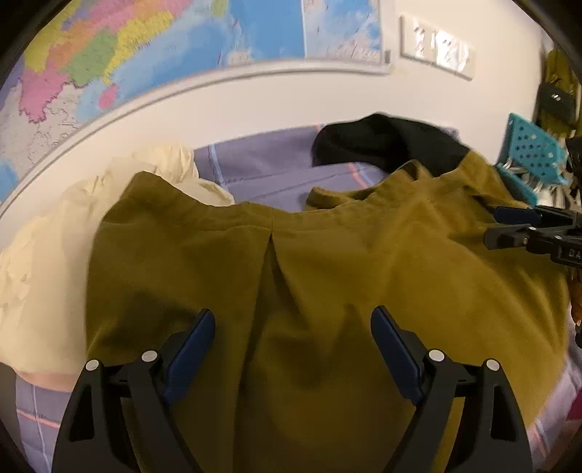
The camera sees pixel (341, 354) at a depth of 4.1 inches.
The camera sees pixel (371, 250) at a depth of 5.4 inches.
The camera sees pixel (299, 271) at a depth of 5.1 inches.
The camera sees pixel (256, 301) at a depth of 4.7 inches.
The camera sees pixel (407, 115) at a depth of 12.2 inches.
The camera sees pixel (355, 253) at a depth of 5.4 inches.
